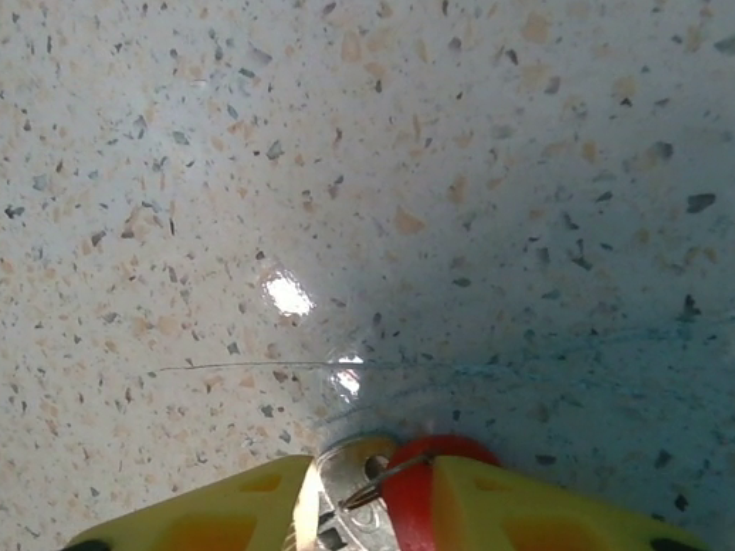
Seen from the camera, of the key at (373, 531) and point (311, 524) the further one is the key at (373, 531).
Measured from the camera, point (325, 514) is 0.108 m away.
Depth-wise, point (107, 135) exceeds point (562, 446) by 0.025 m.
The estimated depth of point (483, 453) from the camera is 0.092 m.
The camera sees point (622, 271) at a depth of 0.082 m.
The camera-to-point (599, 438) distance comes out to 0.087 m.
